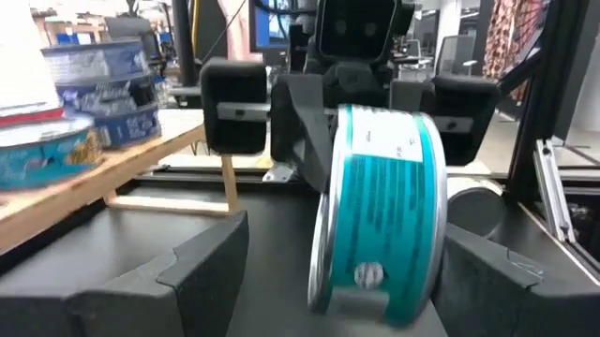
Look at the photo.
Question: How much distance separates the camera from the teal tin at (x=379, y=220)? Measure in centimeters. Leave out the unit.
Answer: 8.1

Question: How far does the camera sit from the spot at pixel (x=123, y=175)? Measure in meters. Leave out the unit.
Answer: 0.262

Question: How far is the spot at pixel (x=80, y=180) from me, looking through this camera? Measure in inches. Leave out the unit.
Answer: 8.8

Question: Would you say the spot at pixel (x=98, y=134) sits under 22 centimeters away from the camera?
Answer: no

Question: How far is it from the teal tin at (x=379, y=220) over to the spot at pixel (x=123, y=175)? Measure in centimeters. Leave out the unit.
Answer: 25.2

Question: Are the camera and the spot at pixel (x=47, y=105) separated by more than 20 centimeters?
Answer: yes

